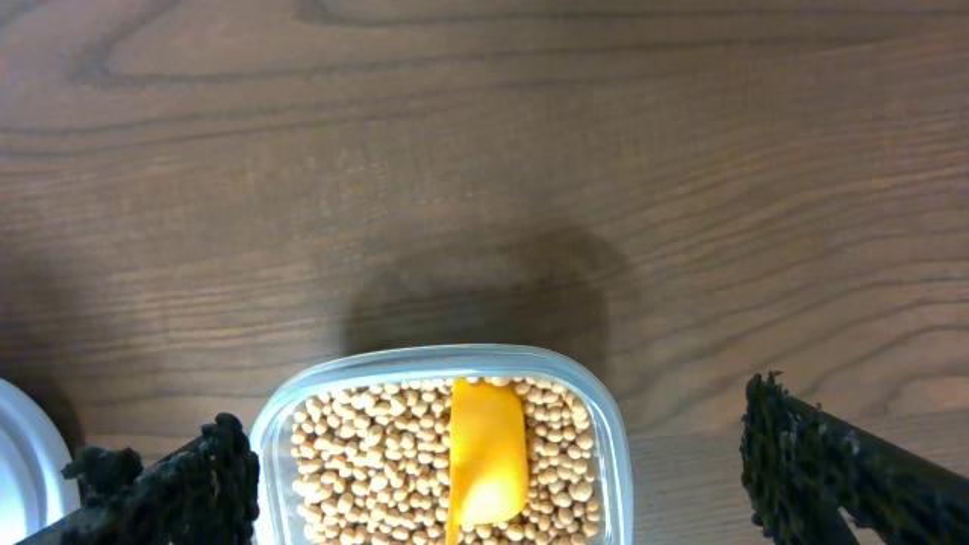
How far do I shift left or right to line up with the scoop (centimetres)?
right 0.4cm
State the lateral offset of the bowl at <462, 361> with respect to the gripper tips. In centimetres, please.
left 0.8cm
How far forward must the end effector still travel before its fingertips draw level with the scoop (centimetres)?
around 8.3cm
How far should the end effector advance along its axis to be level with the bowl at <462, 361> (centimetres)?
around 10.1cm
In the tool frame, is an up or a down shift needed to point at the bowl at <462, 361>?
down
